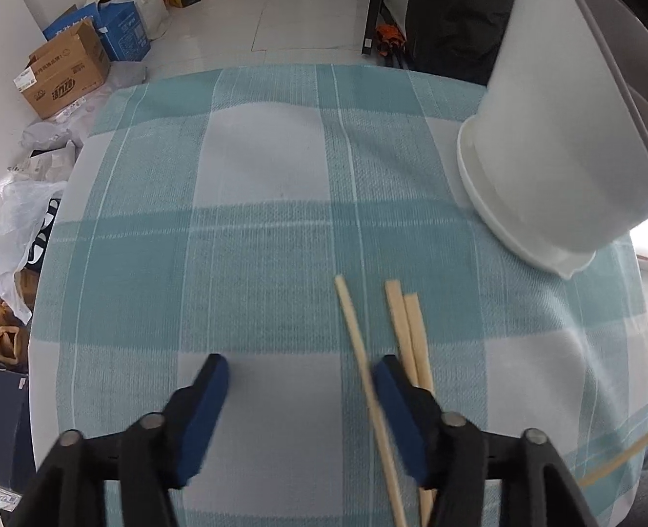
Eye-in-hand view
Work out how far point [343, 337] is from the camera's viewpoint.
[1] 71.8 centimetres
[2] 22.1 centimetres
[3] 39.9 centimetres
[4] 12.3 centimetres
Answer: 4
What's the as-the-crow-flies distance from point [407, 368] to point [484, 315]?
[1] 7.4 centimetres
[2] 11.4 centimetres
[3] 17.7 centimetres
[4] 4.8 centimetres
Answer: 4
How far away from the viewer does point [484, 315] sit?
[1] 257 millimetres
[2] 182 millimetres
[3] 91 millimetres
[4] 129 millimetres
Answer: 4
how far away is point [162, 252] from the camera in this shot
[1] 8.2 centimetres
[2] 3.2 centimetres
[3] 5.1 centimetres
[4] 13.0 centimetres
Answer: 4
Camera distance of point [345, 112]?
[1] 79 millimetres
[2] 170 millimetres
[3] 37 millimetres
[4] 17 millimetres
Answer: 2
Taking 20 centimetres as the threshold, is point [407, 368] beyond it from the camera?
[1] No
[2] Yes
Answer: 1
